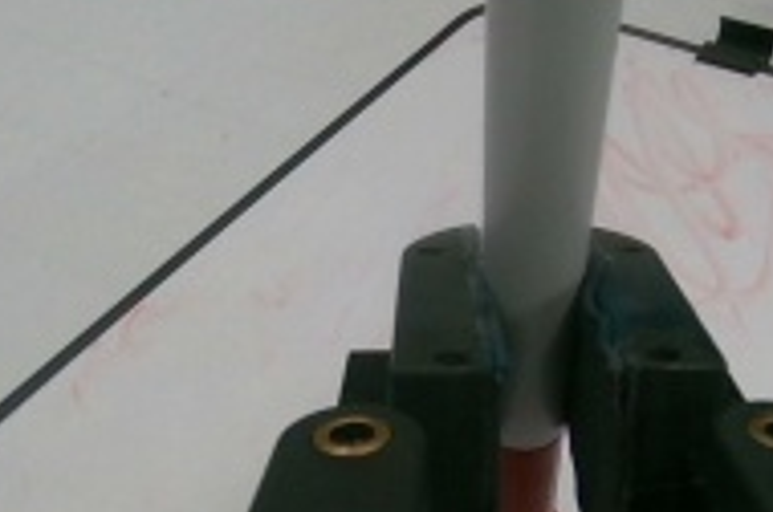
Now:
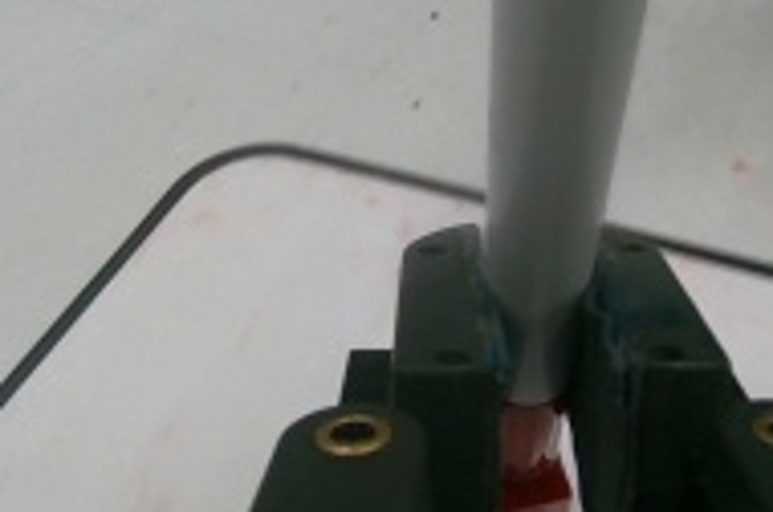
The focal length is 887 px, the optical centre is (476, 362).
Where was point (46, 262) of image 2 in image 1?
[358, 54]
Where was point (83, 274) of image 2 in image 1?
[386, 64]
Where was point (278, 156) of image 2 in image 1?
hidden
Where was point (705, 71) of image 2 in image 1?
out of view
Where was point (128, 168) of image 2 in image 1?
[415, 6]
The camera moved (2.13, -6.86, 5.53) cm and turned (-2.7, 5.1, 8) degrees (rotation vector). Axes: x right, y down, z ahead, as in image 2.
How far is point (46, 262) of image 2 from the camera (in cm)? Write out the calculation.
Match in image 1: (358, 54)
Lens distortion: small
With the camera's turn undone = (358, 54) rotated by (2.7, -5.1, -8) degrees = (227, 26)
Shift in y = 26 − 262 = -236 px
Pixels from centre = 26 − 362 = -336 px
Depth = (focal length × move down − pixels from centre × move ahead) / shift = (887 × (-6.86) − (-336) × 5.53) / (-236) = (-6084.82 − (-1858.08)) / (-236) = -4226.74 / (-236) = 17.9 cm
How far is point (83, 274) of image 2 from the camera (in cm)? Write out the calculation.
Match in image 1: (386, 64)
Lens distortion: small
With the camera's turn undone = (386, 64) rotated by (2.7, -5.1, -8) degrees = (258, 33)
Shift in y = 33 − 274 = -241 px
Pixels from centre = 33 − 362 = -329 px
Depth = (focal length × move down − pixels from centre × move ahead) / shift = (887 × (-6.86) − (-329) × 5.53) / (-241) = (-6084.82 − (-1819.37)) / (-241) = -4265.45 / (-241) = 17.7 cm
